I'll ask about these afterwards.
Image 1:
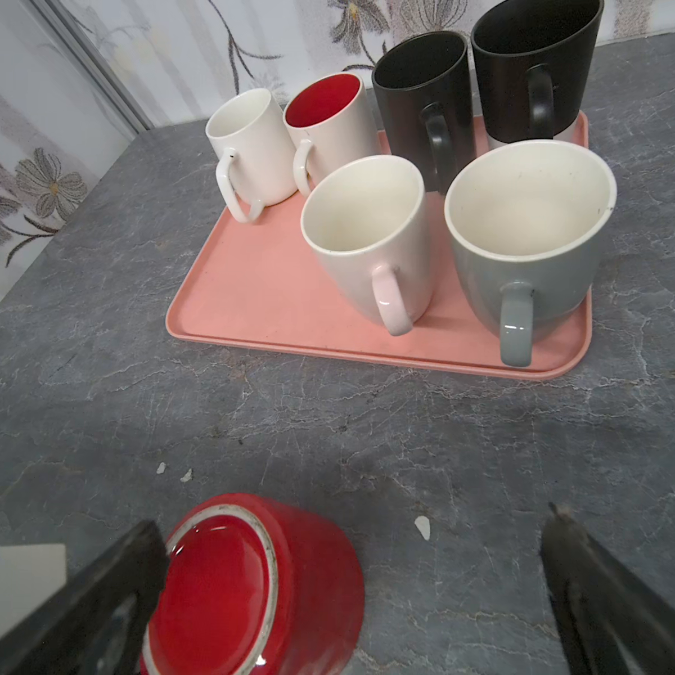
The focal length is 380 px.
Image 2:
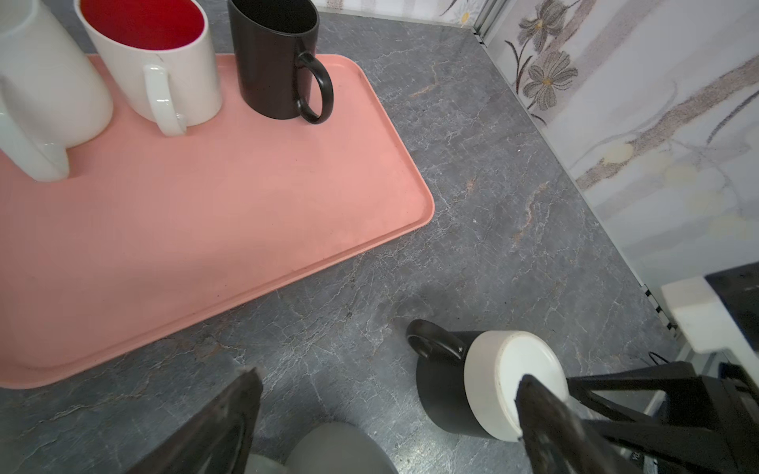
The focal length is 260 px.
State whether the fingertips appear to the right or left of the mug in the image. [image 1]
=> Left.
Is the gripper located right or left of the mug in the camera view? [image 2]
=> Right.
